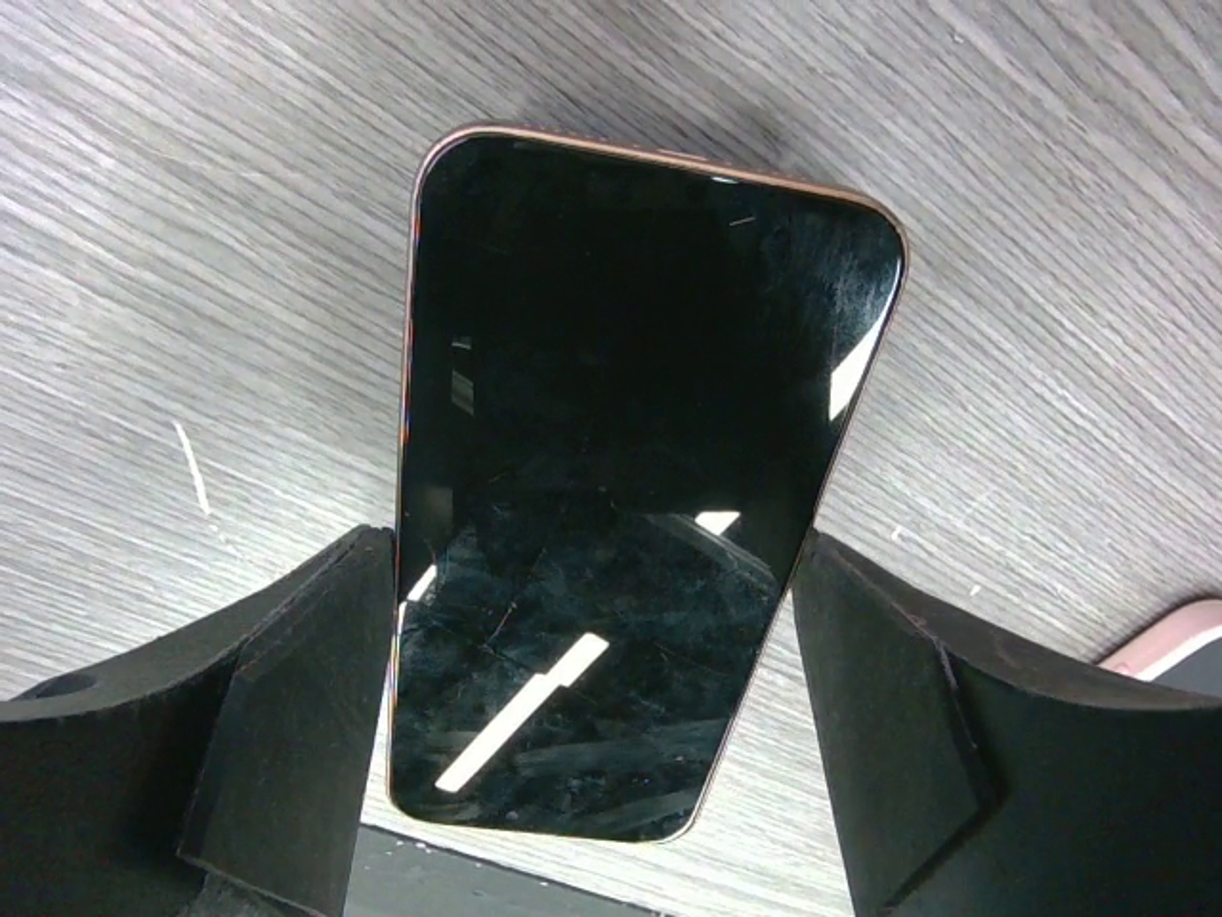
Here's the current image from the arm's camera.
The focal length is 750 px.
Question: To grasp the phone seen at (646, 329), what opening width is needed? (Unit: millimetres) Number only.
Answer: 73

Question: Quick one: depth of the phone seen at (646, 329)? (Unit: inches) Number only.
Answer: 4.6

